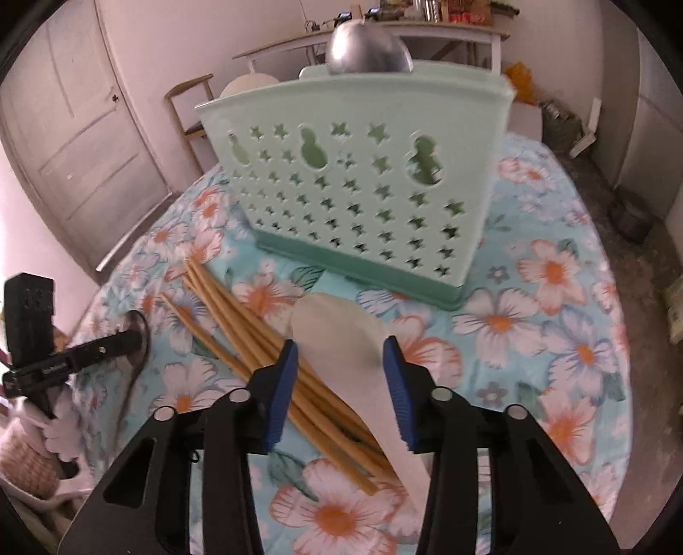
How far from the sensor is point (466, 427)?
0.062 m

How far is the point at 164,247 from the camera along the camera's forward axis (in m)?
0.251

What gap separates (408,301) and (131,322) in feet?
0.834

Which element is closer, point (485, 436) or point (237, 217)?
point (485, 436)

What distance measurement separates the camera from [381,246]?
0.536 feet

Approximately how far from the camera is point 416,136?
0.095m

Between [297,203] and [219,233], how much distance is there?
116 mm

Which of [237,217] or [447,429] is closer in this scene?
[447,429]

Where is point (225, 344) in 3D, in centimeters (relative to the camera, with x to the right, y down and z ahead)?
(-8.0, 4.4, 17.2)

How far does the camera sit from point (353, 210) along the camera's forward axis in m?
0.151

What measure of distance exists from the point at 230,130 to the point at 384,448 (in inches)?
8.18

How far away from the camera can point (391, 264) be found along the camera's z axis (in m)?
0.172

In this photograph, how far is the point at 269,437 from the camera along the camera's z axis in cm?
7.1

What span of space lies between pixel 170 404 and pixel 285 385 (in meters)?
0.123

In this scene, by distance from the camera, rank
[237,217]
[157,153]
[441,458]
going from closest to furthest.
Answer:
[441,458] → [237,217] → [157,153]

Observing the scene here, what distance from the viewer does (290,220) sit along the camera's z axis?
0.188m

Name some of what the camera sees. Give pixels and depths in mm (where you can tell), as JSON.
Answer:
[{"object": "mint star-holed utensil basket", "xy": [363, 179], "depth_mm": 128}, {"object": "white plastic spoon", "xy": [337, 328]}, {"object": "metal ladle bowl", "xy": [366, 46]}, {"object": "door", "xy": [86, 141]}]

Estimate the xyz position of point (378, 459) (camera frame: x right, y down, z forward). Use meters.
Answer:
(0.021, 0.094, 0.116)
